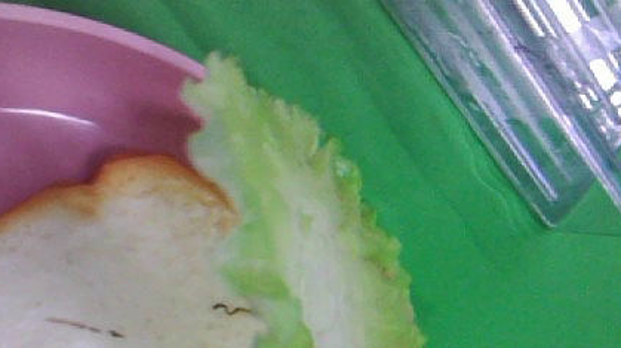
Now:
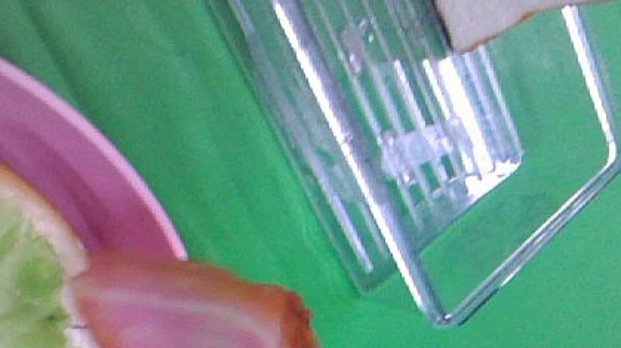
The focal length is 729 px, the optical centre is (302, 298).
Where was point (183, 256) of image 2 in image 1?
hidden
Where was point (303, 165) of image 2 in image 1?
[462, 92]
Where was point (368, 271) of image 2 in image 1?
[551, 198]
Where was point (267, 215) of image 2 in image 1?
[432, 157]
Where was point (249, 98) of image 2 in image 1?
[392, 31]
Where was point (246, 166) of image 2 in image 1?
[401, 108]
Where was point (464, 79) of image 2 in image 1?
out of view
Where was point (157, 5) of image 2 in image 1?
out of view
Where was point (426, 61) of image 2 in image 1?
out of view
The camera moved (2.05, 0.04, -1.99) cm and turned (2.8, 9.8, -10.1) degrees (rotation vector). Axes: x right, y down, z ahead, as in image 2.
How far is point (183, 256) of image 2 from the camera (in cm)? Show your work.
Match in image 1: hidden, so can't triangulate
Depth ≈ 21.4 cm
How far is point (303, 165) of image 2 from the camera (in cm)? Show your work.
Match in image 1: (462, 92)
Lens distortion: small
Corrected for the turn = (462, 92) rotated by (-2.8, -9.8, 10.1) degrees = (363, 154)
Shift in x = 363 - 303 = 60 px
Pixels from centre = 363 - 302 = 61 px
Depth = (focal length × move right - pixels from centre × move ahead) / shift = (729 × 2.05 - 61 × (-1.99)) / 60 = (1494.45 - (-121.39)) / 60 = 1615.84 / 60 = 26.9 cm
